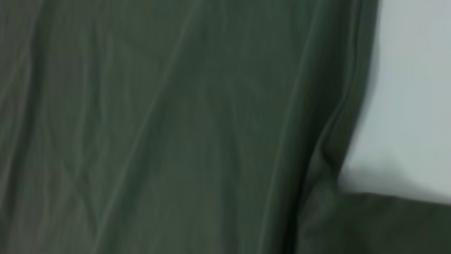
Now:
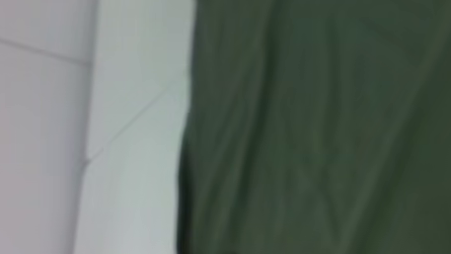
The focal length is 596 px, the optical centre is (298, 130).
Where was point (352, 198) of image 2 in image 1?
[106, 196]
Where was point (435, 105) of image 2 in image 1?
[172, 106]
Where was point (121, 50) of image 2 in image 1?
out of view
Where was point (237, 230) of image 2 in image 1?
[4, 242]
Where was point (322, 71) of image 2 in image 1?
[83, 79]
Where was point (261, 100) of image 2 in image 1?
[28, 110]
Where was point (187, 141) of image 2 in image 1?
out of view
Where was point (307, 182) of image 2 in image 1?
[68, 186]
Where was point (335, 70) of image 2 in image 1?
[94, 78]
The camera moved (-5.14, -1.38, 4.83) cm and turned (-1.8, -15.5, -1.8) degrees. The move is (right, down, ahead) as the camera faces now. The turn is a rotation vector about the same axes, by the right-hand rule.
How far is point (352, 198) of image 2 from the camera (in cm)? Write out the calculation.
In image 1: (106, 196)
Lens distortion: small
With the camera's turn undone = (106, 196) rotated by (1.8, 15.5, 1.8) degrees = (272, 171)
Shift in x = 272 - 352 = -80 px
Pixels from centre = 272 - 298 = -26 px
Depth = (focal length * move right - pixels from centre * move ahead) / shift = (596 * (-5.14) - (-26) * 4.83) / (-80) = (-3063.44 - (-125.58)) / (-80) = -2937.86 / (-80) = 36.7 cm
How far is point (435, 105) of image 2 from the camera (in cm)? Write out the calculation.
In image 1: (172, 106)
Lens distortion: small
With the camera's turn undone = (172, 106) rotated by (1.8, 15.5, 1.8) degrees = (336, 86)
Shift in x = 336 - 435 = -99 px
Pixels from centre = 336 - 298 = 38 px
Depth = (focal length * move right - pixels from centre * move ahead) / shift = (596 * (-5.14) - 38 * 4.83) / (-99) = (-3063.44 - 183.54) / (-99) = -3246.98 / (-99) = 32.8 cm
